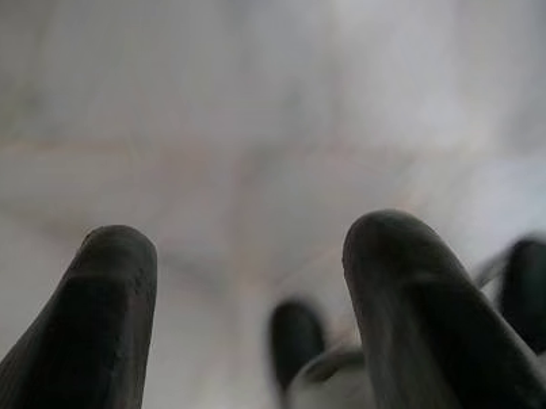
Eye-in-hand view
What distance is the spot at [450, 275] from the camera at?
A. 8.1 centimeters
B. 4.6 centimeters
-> A.
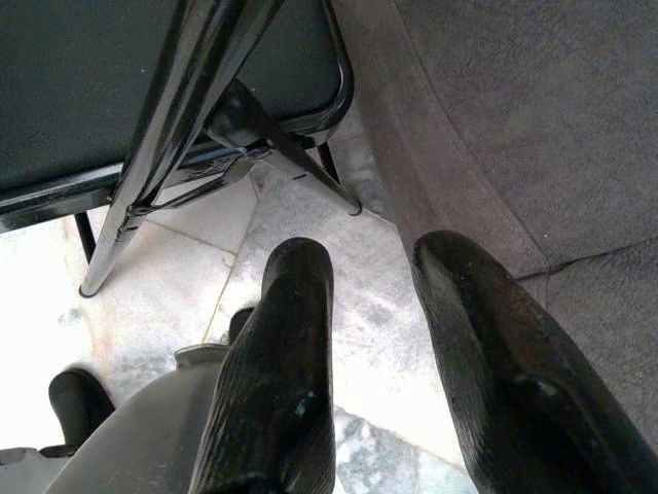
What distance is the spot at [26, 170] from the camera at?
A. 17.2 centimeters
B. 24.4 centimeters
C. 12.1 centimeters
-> B.
